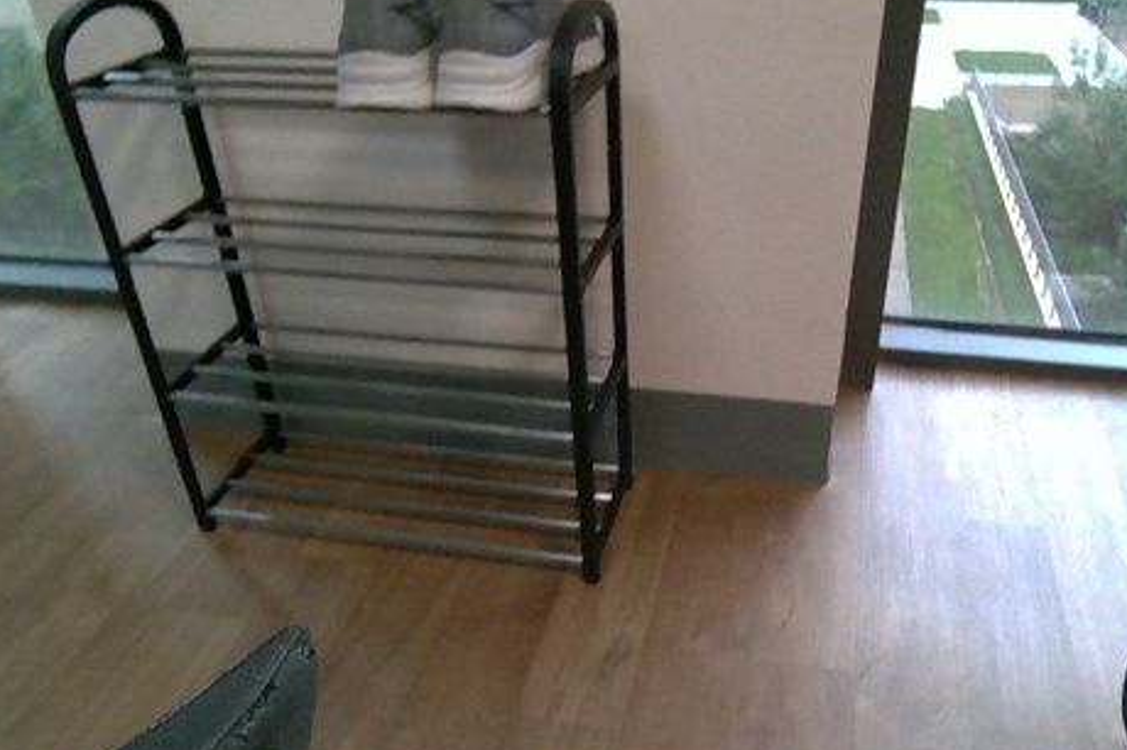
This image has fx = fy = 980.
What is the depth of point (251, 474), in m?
1.24
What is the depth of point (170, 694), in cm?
98.7
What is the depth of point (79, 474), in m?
1.30
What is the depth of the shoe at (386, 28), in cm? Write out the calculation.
Real span: about 8.2 cm
Opposite edges: (341, 28), (437, 28)
Span in pixels = 437 - 341 = 96 px
Depth = focal length * real span / span in pixels = 980 * 8.2 / 96 = 83.7 cm
